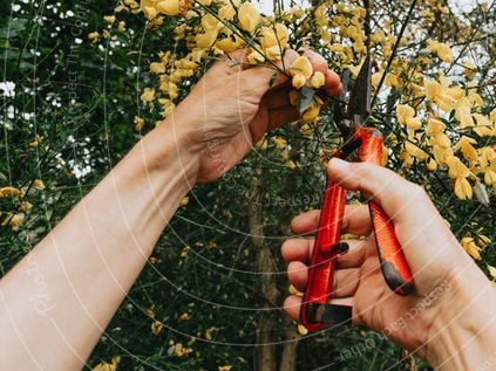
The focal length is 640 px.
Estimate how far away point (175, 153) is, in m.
0.49
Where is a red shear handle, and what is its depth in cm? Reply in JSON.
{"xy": [385, 222], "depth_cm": 42.2}
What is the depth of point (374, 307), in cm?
48.2
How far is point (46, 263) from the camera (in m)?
0.43
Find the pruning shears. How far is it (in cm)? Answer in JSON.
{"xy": [334, 212], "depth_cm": 46.8}
